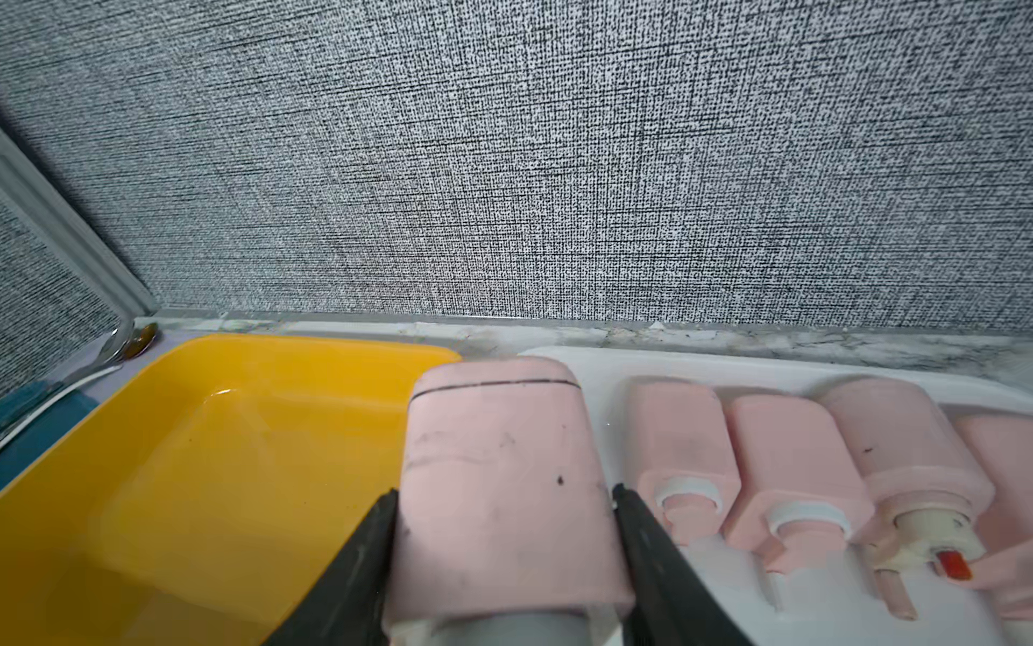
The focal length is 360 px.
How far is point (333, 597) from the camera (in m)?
0.06
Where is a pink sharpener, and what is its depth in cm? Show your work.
Location: (498, 436)
Edges: (398, 490), (606, 485)
Span in the image = sqrt((606 - 398)^2 + (490 - 485)^2) = 208 px
Real span: about 4.7 cm
Distance from the camera = focal length * real span / span in the image = 360 * 4.7 / 208 = 8.1 cm
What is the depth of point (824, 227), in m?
0.34
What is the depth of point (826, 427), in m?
0.21
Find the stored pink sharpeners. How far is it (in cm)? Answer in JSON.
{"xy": [789, 464], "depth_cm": 20.0}
